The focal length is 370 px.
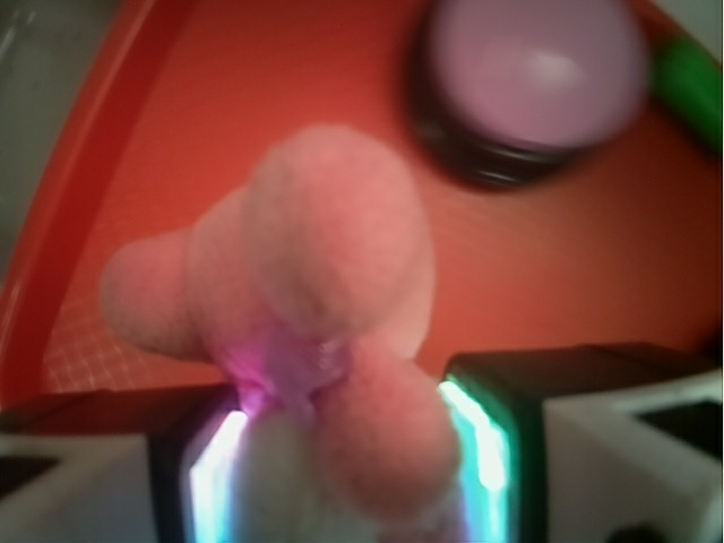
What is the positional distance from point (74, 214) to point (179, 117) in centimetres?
5.5

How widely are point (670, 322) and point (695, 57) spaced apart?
0.349 feet

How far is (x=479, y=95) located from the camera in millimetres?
111

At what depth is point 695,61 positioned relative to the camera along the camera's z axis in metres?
0.120

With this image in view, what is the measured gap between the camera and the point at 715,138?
0.134 m

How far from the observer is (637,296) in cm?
14.7

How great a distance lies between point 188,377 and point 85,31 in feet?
0.473

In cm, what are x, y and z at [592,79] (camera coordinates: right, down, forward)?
(7.7, -6.1, 10.9)

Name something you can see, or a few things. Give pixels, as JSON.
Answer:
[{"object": "bunny", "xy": [329, 283]}]

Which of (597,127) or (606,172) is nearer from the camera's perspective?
(597,127)

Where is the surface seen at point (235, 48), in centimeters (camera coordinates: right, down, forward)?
(-4.1, -8.6, 13.6)

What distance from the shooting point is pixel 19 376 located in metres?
0.137

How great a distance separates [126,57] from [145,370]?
4.67 inches

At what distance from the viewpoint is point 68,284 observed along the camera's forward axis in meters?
0.137

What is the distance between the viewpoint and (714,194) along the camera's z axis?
0.147 m

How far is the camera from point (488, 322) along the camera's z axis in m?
0.145

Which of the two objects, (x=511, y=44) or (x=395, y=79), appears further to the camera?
(x=395, y=79)
